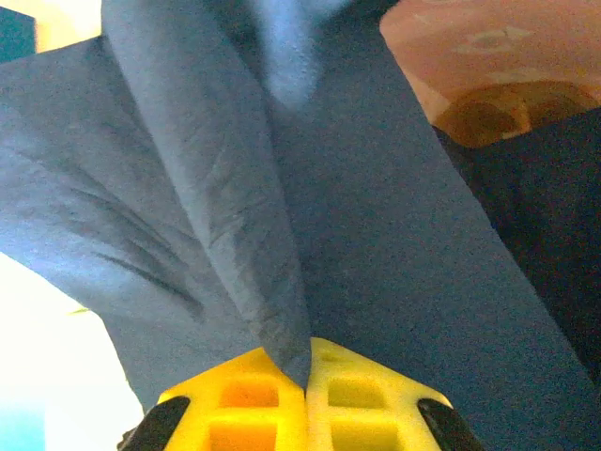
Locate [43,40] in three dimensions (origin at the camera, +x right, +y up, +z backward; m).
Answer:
(-0.386, 0.279, -0.553)

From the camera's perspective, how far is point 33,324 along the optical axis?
0.580 m

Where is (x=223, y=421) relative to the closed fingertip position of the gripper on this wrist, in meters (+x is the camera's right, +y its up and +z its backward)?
(-0.013, 0.002, 0.035)

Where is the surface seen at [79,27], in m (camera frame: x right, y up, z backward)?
(-0.356, 0.321, -0.593)

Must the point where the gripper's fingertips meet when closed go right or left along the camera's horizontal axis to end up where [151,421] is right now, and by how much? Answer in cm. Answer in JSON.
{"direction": "left", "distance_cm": 2.4}

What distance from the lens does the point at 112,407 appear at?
2.263 feet

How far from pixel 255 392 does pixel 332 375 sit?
15 mm

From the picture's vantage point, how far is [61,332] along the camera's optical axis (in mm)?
615

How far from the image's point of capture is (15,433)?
0.571 metres

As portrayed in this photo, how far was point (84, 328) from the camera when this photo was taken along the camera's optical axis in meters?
0.646

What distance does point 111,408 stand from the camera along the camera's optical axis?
2.258ft

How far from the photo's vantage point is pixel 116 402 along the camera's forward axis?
696mm

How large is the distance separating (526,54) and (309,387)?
20.9cm

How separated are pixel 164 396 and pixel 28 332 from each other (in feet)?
2.186

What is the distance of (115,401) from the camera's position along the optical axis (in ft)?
2.272

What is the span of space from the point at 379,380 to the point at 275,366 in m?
0.021

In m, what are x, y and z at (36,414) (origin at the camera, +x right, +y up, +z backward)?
(-0.425, -0.306, -0.591)

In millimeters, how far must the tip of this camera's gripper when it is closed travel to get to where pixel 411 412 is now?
38

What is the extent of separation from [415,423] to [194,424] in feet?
0.113

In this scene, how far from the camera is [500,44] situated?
18.4 centimetres

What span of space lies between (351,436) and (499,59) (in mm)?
219
